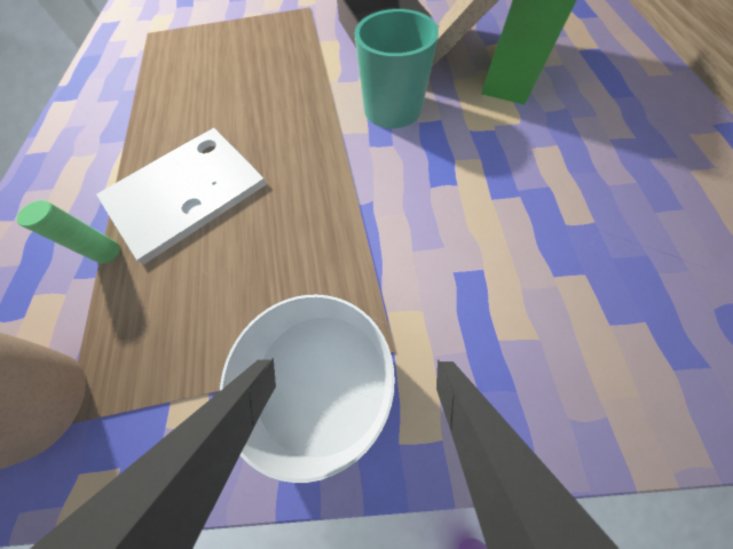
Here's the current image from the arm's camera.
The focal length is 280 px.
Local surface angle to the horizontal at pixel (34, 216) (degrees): 1
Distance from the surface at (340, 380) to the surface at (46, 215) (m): 0.252
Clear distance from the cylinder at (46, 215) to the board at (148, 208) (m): 0.009
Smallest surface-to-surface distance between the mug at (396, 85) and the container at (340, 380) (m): 0.225
